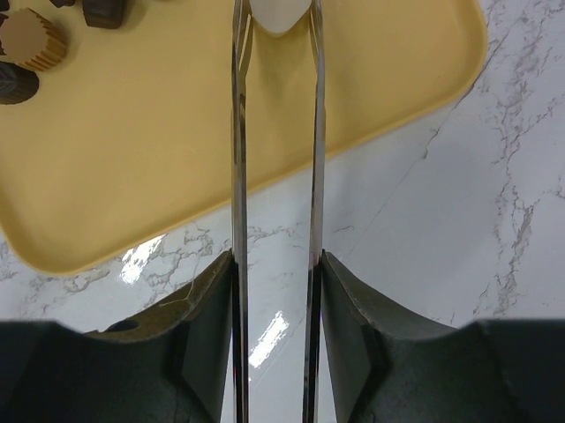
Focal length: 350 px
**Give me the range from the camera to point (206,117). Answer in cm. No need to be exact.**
21 centimeters

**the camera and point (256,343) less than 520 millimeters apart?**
yes

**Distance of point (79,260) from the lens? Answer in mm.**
223 millimeters

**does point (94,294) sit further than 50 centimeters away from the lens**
no

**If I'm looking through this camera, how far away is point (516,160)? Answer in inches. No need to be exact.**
8 inches

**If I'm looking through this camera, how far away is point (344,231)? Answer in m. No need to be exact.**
0.21 meters

